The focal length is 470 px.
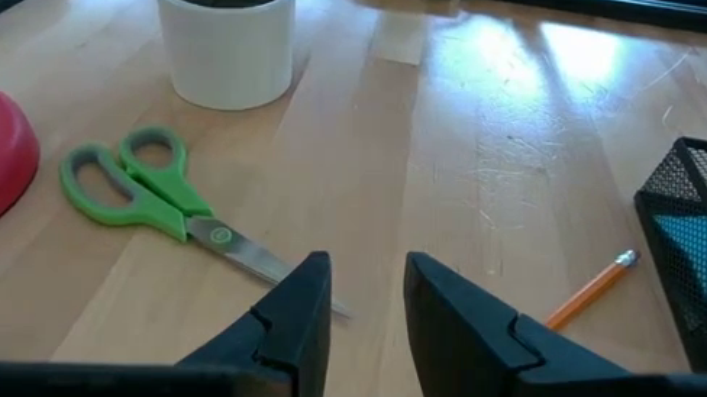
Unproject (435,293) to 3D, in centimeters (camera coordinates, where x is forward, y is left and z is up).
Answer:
(8.3, -1.4, -1.7)

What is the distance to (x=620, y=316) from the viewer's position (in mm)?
254

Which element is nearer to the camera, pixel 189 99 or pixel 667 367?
pixel 667 367

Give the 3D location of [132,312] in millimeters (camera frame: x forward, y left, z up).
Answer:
(215, 105, -54)

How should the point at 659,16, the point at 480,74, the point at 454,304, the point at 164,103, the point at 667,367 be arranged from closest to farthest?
the point at 454,304
the point at 667,367
the point at 164,103
the point at 480,74
the point at 659,16

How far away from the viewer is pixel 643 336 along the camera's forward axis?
0.812 feet

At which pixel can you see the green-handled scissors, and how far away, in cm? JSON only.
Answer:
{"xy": [158, 199], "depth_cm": 25.6}

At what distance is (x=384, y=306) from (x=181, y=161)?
150 millimetres

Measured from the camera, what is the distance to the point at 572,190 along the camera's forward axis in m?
0.325

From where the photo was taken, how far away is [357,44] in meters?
0.441

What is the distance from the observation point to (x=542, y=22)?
0.529 m

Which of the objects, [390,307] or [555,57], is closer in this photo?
[390,307]

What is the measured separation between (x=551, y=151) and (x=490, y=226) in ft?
0.339

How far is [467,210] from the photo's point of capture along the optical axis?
297mm

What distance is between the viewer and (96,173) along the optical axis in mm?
275

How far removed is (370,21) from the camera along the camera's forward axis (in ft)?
1.581

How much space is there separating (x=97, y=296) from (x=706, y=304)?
0.971 ft

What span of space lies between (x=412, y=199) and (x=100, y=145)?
0.657 ft
